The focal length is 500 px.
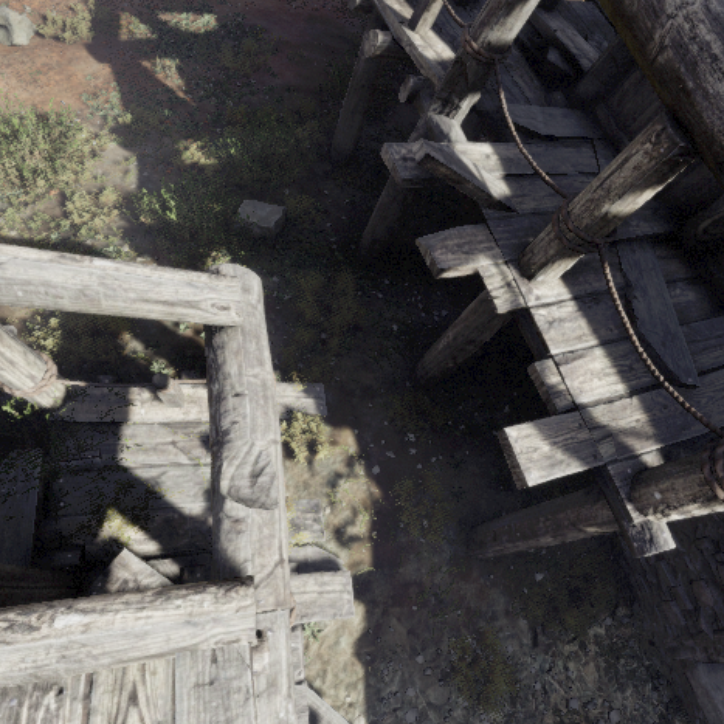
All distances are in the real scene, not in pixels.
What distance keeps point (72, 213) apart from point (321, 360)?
14.5 ft

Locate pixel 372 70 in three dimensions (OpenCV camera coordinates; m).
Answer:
(0.15, -4.33, 7.70)

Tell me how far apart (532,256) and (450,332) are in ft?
5.21

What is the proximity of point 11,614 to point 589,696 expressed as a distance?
723 cm

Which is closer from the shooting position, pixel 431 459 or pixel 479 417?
pixel 431 459

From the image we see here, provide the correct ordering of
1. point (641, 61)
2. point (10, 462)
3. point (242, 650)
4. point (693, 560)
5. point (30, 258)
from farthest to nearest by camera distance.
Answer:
point (693, 560), point (10, 462), point (641, 61), point (30, 258), point (242, 650)

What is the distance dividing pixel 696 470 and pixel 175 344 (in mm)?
5898

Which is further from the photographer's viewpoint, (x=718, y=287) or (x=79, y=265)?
(x=718, y=287)

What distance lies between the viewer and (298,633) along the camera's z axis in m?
5.13

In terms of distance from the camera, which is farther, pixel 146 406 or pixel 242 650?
pixel 146 406

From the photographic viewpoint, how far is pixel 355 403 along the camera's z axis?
6680mm

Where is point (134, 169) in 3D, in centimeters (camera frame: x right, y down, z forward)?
(-378, -315, 834)

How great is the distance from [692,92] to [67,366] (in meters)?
6.55

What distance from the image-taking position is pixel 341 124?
8610 mm

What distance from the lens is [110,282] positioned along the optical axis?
3.51 metres

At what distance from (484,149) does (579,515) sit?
3951 mm

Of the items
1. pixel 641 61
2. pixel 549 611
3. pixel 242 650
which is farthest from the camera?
pixel 549 611

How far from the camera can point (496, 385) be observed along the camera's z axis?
7.25 meters

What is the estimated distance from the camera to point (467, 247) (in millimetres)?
4938

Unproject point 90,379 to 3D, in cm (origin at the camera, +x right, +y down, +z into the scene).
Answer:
(-343, 23, 620)

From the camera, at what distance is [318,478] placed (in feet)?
20.1

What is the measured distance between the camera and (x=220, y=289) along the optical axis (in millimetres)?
3858

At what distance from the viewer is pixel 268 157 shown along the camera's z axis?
28.7 ft
